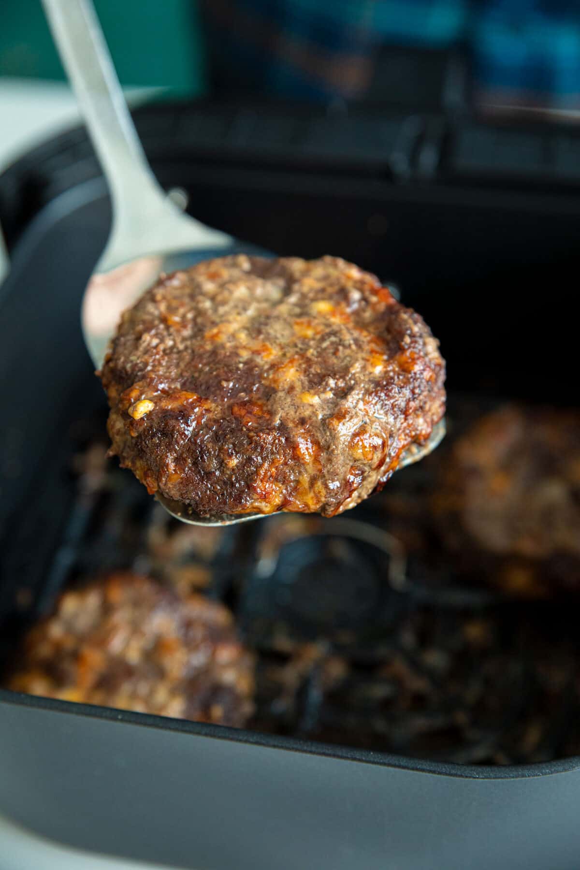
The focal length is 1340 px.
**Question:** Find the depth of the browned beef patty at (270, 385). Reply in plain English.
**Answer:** It's roughly 384 mm from the lens.

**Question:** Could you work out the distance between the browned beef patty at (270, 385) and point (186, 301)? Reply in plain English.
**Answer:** Best guess: 49 mm.

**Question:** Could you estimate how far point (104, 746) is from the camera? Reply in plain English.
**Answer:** It's about 387 mm away.

